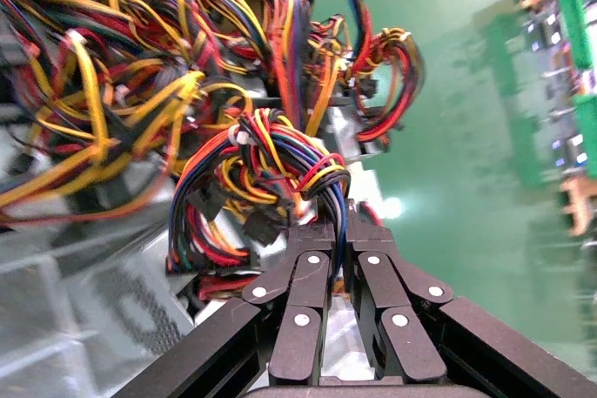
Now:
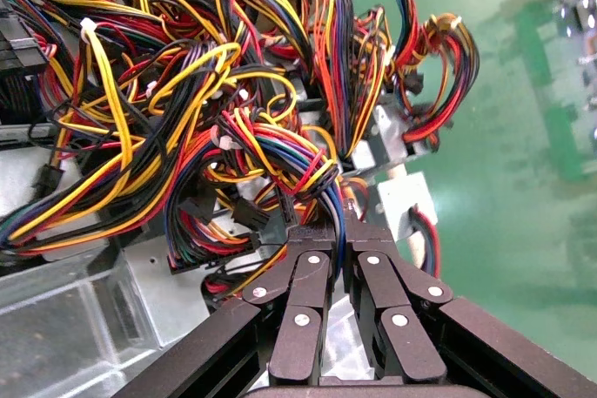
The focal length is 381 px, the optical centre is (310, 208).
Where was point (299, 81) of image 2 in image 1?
[259, 80]
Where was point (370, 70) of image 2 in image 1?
[324, 73]
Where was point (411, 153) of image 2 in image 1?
[364, 152]
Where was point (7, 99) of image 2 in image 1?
out of view
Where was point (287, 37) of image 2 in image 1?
[248, 41]
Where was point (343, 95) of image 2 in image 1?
[298, 95]
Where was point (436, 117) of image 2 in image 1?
[385, 119]
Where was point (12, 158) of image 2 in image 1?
out of view
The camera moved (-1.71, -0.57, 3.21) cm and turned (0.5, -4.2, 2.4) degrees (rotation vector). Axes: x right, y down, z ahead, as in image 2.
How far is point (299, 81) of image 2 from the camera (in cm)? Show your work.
Same point in image 1: (259, 80)
Lens distortion: small
With the camera's turn undone = (259, 80) rotated by (-0.5, 4.2, -2.4) degrees = (282, 86)
Disparity in x = 282 − 299 = -17 px
Pixels from centre = 282 − 310 = -28 px
Depth = (focal length × move right − pixels from centre × move ahead) / disparity = (381 × (-1.71) − (-28) × 3.21) / (-17) = (-651.51 − (-89.88)) / (-17) = -561.63 / (-17) = 33.0 cm
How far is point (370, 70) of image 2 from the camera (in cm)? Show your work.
Same point in image 1: (324, 73)
Lens distortion: small
With the camera's turn undone = (324, 73) rotated by (-0.5, 4.2, -2.4) degrees = (346, 75)
Disparity in x = 346 − 370 = -24 px
Pixels from centre = 346 − 310 = 36 px
Depth = (focal length × move right − pixels from centre × move ahead) / disparity = (381 × (-1.71) − 36 × 3.21) / (-24) = (-651.51 − 115.56) / (-24) = -767.07 / (-24) = 32.0 cm
